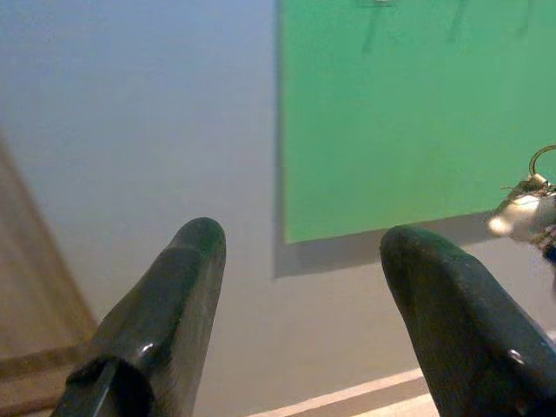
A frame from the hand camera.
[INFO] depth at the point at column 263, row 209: 44.6 cm
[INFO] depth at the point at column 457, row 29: 35.9 cm
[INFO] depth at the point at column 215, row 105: 35.6 cm
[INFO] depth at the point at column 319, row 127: 38.8 cm
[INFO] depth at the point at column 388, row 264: 9.8 cm
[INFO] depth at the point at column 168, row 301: 6.2 cm
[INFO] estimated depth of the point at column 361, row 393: 81.1 cm
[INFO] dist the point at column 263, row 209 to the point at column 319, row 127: 12.5 cm
